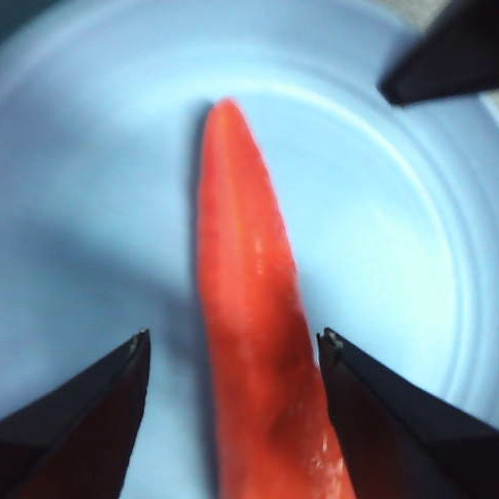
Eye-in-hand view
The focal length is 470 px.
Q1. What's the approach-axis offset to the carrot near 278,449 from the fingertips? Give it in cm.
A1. 1.4 cm

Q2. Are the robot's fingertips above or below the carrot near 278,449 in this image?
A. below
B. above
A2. B

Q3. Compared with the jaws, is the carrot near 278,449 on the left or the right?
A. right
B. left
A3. A

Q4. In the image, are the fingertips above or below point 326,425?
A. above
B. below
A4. A

